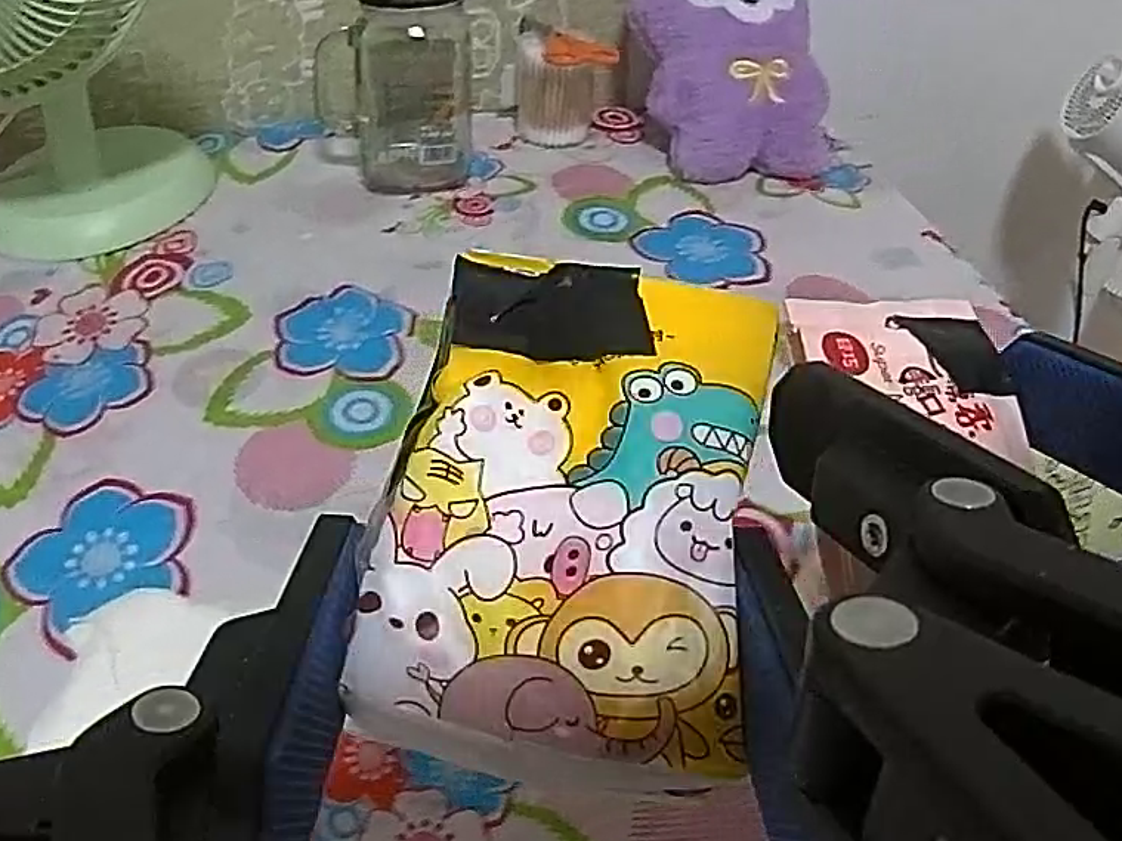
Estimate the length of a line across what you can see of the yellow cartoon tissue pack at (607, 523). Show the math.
True span: about 4.5 cm
Opposite edges: (380, 507), (731, 532)
Span in pixels = sqrt((731 - 380)^2 + (532 - 507)^2) = 352 px
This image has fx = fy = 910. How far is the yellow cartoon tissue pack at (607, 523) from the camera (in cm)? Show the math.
Depth = focal length * true span / span in pixels = 910 * 4.5 / 352 = 11.6 cm
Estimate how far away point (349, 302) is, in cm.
49.4
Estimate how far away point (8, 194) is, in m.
0.558
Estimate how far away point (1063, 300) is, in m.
0.992
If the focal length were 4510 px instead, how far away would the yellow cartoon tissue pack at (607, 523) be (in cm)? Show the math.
Depth = focal length * true span / span in pixels = 4510 * 4.5 / 352 = 57.7 cm
